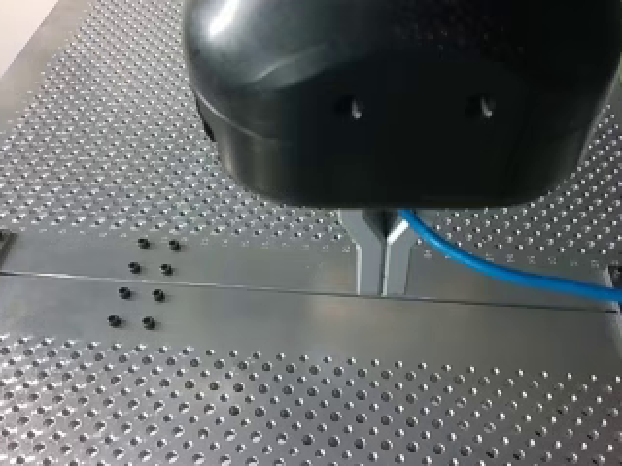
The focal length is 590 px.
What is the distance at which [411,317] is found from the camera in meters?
0.52

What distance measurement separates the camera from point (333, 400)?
46.8 centimetres

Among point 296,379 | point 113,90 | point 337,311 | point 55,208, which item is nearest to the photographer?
point 296,379

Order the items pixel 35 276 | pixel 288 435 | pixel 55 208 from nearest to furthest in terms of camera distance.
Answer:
pixel 288 435, pixel 35 276, pixel 55 208

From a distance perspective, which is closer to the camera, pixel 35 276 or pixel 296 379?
pixel 296 379

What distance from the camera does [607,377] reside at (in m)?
0.48

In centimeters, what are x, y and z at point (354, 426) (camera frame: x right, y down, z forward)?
(3.4, 15.0, 45.3)

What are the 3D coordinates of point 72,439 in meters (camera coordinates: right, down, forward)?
(-0.180, 0.157, 0.453)

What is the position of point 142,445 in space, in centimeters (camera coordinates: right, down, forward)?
(-12.6, 16.1, 44.8)

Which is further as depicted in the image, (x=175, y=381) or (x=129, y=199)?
(x=129, y=199)

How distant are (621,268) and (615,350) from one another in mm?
91

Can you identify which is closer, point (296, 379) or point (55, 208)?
point (296, 379)

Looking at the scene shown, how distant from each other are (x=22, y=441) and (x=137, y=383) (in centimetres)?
9.0

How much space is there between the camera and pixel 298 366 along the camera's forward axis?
490 mm

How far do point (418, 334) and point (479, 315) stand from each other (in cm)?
6.0

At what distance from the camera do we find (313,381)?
0.48 m

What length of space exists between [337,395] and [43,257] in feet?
1.02

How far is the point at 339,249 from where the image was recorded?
0.58m

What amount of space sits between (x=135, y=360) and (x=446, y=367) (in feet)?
0.85

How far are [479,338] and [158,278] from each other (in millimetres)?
296

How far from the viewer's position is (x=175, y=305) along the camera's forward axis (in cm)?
53.4

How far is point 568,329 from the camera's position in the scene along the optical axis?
50.9cm

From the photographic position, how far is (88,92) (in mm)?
755
